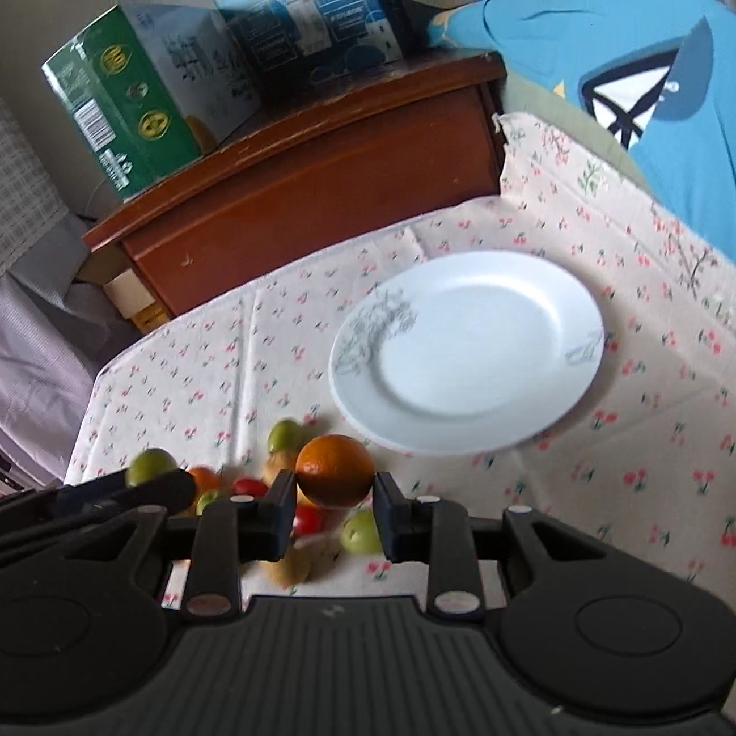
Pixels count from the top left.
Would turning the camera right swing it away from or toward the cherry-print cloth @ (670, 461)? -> toward
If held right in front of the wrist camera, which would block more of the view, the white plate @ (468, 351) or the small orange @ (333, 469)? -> the white plate
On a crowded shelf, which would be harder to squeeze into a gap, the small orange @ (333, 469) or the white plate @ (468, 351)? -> the white plate
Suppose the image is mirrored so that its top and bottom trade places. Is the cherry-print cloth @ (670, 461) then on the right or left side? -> right
